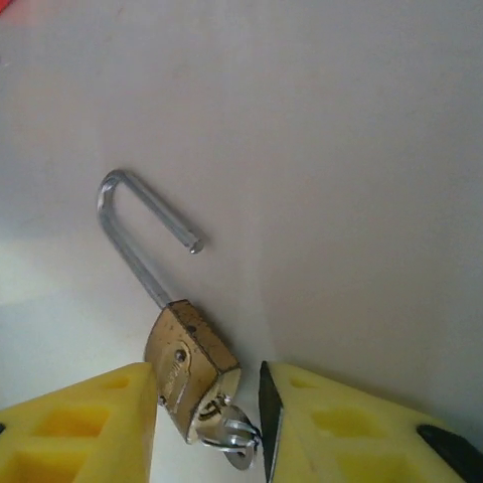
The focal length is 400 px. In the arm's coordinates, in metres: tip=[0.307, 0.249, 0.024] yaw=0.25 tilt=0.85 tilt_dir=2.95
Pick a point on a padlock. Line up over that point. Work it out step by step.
Padlock: pixel (198, 372)
Where the gripper would land: (209, 382)
Error right in the image ≈ -0.001 m
Error up in the image ≈ 0.002 m
Image right, in the arm's axes = (cos(yaw), sin(yaw)) = (cos(0.25), sin(0.25)) = (0.969, 0.247)
Image up, in the arm's axes = (-sin(yaw), cos(yaw)) = (-0.247, 0.969)
Move = error right * image right + error up * image up = -0.001 * (0.969, 0.247) + 0.002 * (-0.247, 0.969) = (-0.001, 0.002) m
Goal = tip + move = (0.307, 0.249) + (-0.001, 0.002) = (0.306, 0.251) m
Distance to move = sqrt((-0.001)^2 + 0.002^2) = 0.002 m
Already lined up (within 0.02 m)? 0.002 < 0.02, so yes
